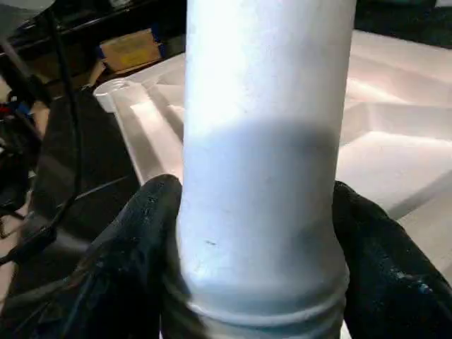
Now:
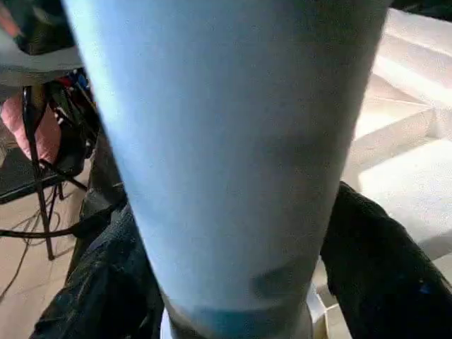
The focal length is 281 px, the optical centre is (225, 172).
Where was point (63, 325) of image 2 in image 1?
on the gripper
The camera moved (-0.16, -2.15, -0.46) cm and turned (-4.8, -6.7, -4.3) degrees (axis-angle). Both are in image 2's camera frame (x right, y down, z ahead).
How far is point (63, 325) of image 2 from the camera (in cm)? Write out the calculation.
Match in image 1: it moves with the camera, so can't triangulate
Depth ≈ 5.4 cm
